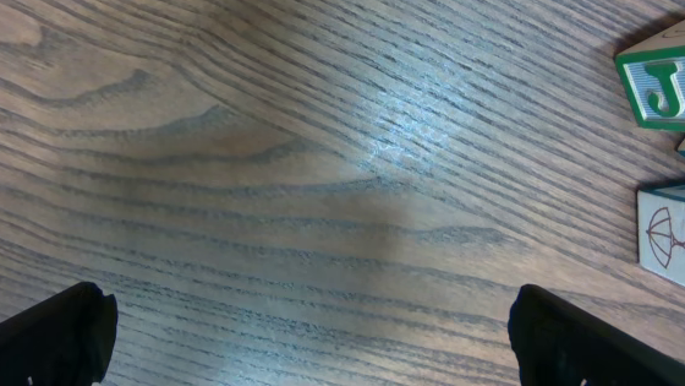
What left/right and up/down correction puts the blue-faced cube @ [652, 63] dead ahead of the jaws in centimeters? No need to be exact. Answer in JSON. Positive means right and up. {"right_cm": 11, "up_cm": 5}
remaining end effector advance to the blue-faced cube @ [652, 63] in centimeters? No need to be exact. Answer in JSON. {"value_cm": 6}
